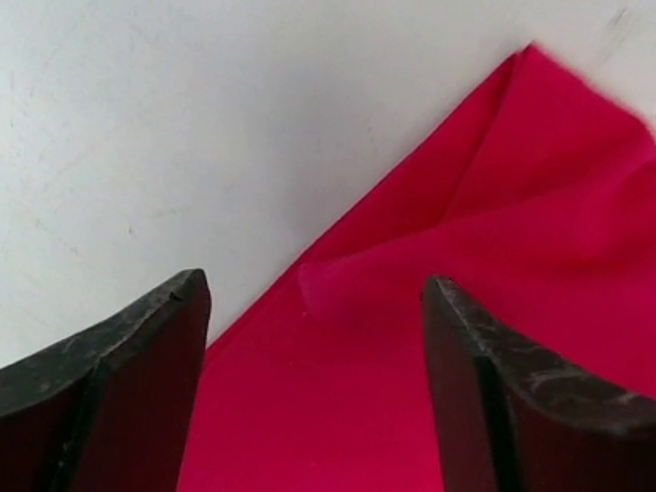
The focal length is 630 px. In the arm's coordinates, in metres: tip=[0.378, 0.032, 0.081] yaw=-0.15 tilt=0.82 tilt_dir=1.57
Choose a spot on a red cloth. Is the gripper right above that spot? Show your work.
Red cloth: at (535, 199)
Spot straight below the gripper: (350, 254)
Gap right in the picture ≈ 0.059 m
Gap up in the picture ≈ 0.019 m
Picture right, in the arm's axes = (cos(yaw), sin(yaw)) = (cos(-0.15), sin(-0.15)) = (0.989, -0.149)
Picture up, in the arm's axes = (-sin(yaw), cos(yaw)) = (0.149, 0.989)
Move = gap right × picture right + gap up × picture up = 0.059 × (0.989, -0.149) + 0.019 × (0.149, 0.989) = (0.061, 0.010) m
New position = tip + move = (0.378, 0.032) + (0.061, 0.010) = (0.439, 0.042) m
Distance to move = √(0.061² + 0.010²) = 0.062 m
Lined up (within 0.02 m)? 0.062 ≥ 0.02, so no
